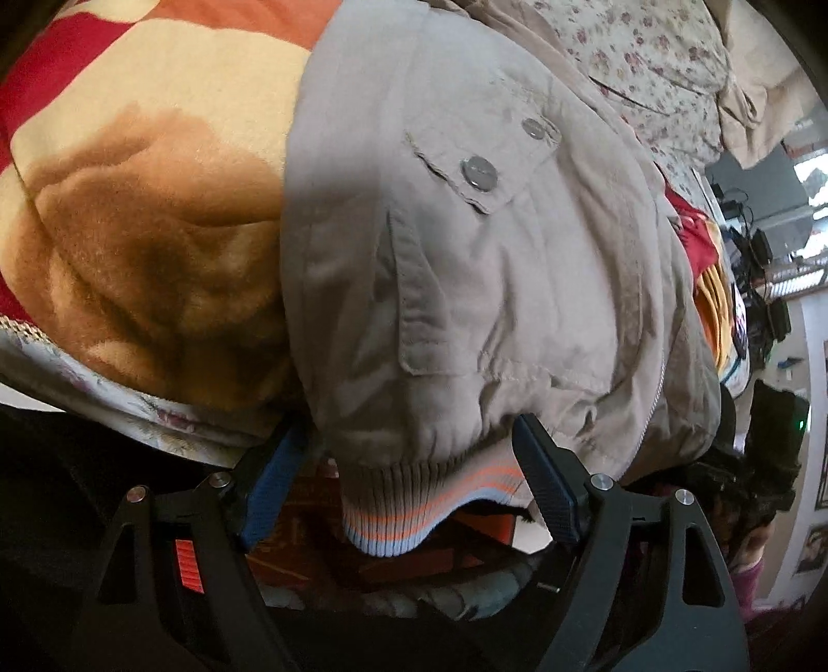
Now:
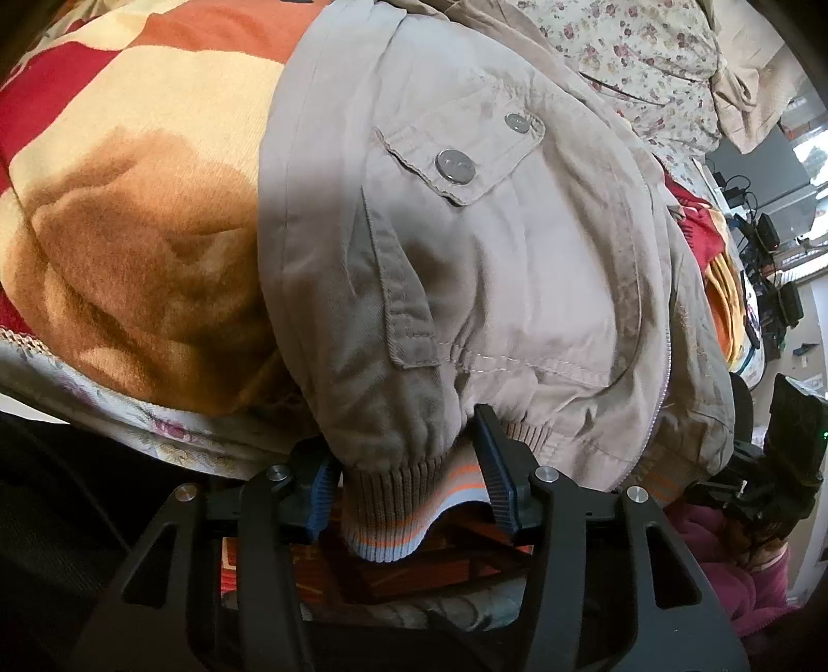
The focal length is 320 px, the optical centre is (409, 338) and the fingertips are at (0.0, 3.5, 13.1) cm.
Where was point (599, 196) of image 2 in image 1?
[608, 208]
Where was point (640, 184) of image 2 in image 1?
[647, 198]
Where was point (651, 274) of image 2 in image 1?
[653, 287]
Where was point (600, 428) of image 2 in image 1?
[598, 430]
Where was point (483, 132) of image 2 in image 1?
[504, 138]
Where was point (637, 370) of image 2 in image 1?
[635, 378]
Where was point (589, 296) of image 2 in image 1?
[596, 306]
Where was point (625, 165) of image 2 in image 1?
[634, 178]
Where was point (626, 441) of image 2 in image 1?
[623, 443]
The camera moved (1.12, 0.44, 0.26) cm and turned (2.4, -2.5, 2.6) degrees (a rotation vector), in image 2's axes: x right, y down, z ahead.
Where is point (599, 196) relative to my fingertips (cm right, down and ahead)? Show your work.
In image 1: (608, 208)
Lens distortion: too large to triangulate
Depth by eye: about 13.1 cm
Right of the camera: about 9.7 cm
Down from the camera: about -7.3 cm
Offset = (right, down, depth) - fingertips = (9.7, -7.3, 13.1) - (0.0, 3.5, 13.1) = (9.7, -10.8, 0.0) cm
Would closing now pinch that exact spot? no
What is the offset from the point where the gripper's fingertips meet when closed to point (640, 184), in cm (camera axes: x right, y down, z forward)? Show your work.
In image 1: (647, 198)
Lens distortion: too large to triangulate
Depth by eye: about 12.5 cm
Right of the camera: about 12.5 cm
Down from the camera: about -8.4 cm
Offset = (right, down, depth) - fingertips = (12.5, -8.4, 12.5) - (0.0, 3.5, 13.1) = (12.5, -11.9, -0.6) cm
Would closing now pinch that exact spot? no
